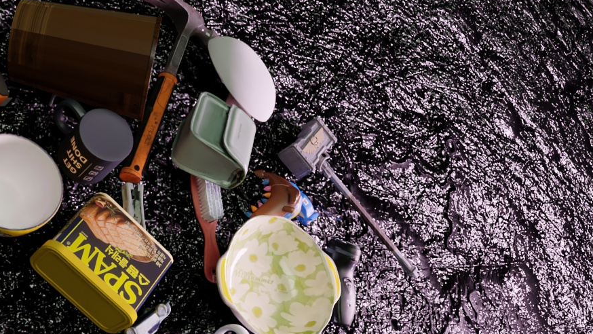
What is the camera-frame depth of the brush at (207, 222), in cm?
88.2
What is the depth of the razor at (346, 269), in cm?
96.2
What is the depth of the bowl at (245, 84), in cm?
95.1
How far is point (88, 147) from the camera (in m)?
0.751
